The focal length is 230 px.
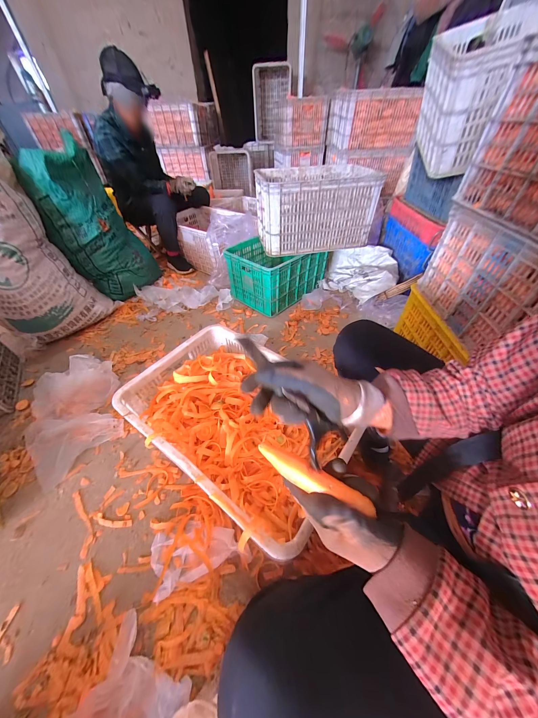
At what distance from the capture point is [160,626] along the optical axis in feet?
1.57

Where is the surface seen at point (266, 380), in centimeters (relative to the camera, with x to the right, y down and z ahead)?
(-0.3, 2.6, 27.2)

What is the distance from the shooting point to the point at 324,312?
1.17m

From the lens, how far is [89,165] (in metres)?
1.04

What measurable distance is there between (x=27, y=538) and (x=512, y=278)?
1.31 meters

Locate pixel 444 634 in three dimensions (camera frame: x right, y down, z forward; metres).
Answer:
(0.146, 0.229, 0.190)

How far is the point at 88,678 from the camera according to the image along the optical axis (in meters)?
0.43

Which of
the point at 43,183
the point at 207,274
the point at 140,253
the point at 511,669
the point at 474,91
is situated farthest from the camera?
the point at 207,274

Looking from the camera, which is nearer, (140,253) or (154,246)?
(140,253)

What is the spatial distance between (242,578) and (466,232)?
3.330 feet

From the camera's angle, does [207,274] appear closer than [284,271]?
No

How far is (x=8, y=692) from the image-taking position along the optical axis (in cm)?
42.8

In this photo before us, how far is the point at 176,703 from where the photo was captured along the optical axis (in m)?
0.40

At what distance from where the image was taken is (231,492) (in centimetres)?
48.5

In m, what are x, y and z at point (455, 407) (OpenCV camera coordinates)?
(0.237, 0.061, 0.290)

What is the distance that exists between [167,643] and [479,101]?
5.137 feet

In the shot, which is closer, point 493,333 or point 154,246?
point 493,333

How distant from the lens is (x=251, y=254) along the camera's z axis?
1273 mm

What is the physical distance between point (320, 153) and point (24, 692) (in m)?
2.77

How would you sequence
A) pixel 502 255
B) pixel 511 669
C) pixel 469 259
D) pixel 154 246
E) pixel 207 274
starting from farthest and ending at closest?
pixel 154 246 > pixel 207 274 > pixel 469 259 > pixel 502 255 > pixel 511 669

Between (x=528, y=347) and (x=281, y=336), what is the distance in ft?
2.83

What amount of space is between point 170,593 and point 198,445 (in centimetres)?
31.2

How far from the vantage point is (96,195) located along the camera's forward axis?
3.429 ft
